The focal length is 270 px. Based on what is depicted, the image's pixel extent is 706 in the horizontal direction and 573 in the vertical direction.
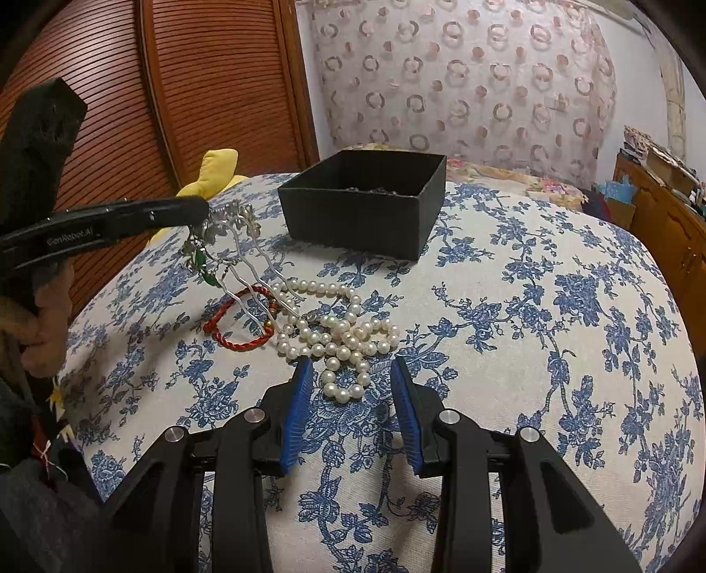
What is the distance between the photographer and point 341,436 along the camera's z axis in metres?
0.122

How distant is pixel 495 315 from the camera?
0.543 ft

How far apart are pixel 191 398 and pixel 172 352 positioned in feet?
0.170

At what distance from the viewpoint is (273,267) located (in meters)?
0.229

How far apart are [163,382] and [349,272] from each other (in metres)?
0.169

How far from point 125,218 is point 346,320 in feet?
0.478

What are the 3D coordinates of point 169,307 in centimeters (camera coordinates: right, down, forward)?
(-17.4, 1.8, 21.6)

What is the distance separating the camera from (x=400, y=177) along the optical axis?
11.55 inches

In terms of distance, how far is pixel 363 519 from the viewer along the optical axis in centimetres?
8.8

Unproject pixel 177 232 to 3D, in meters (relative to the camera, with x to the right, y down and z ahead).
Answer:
(-0.263, -0.083, 0.343)

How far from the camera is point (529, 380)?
0.127 meters

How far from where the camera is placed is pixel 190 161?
30.07 inches

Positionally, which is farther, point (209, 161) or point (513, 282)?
point (209, 161)

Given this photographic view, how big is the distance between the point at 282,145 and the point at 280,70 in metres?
0.409

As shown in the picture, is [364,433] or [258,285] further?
[258,285]

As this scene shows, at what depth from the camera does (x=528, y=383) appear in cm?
12.5

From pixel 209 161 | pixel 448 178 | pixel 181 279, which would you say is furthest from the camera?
pixel 448 178

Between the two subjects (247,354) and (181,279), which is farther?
(181,279)

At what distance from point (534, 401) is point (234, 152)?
0.824m

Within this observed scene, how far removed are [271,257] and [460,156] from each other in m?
2.042

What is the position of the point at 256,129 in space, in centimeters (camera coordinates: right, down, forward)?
(-41.9, -69.8, 100.2)

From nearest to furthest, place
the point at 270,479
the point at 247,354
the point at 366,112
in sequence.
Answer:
the point at 270,479
the point at 247,354
the point at 366,112

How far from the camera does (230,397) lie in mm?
144
